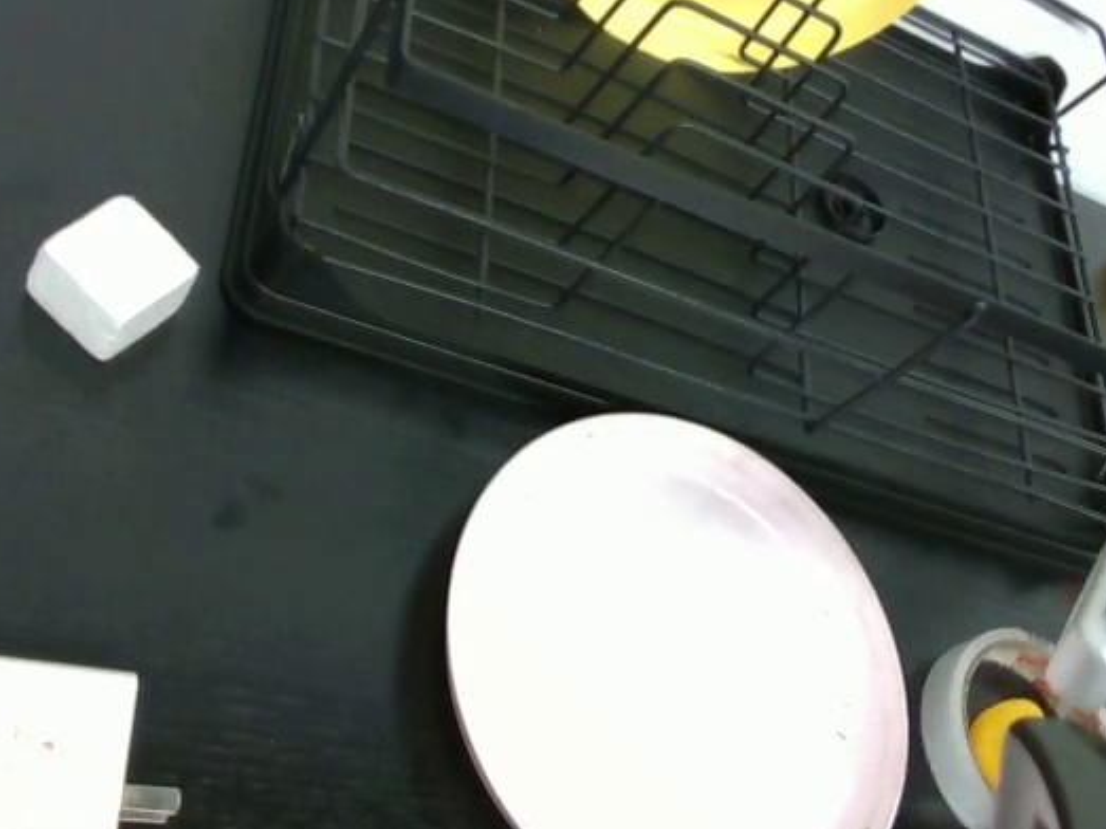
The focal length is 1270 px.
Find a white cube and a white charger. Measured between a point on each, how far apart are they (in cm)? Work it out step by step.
White cube: pixel (113, 271), depth ~ 41.1 cm
White charger: pixel (28, 734), depth ~ 33.8 cm
Gap in the image plane ~ 13.4 cm
Depth gap = 41.1 - 33.8 = 7.3 cm
Distance = sqrt(gap in the image plane**2 + depth gap**2) = sqrt(13.4**2 + 7.3**2) = 15.3 cm
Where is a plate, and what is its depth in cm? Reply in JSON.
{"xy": [677, 682], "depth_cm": 47.6}
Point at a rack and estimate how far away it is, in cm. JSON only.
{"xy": [654, 259], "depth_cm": 55.9}
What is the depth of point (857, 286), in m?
0.627
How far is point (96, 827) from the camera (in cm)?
33.6
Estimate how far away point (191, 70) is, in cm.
50.1
